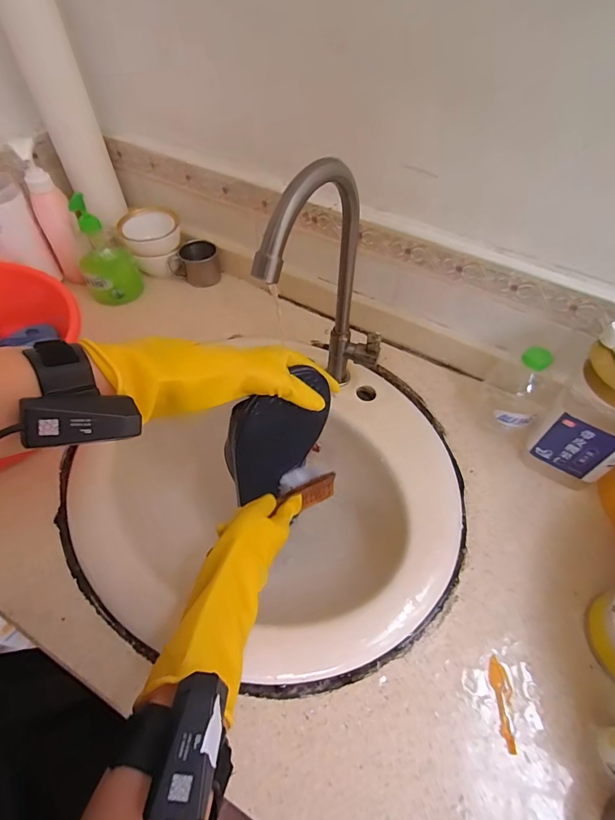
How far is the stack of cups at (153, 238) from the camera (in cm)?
71.9
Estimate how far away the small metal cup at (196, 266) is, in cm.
72.4
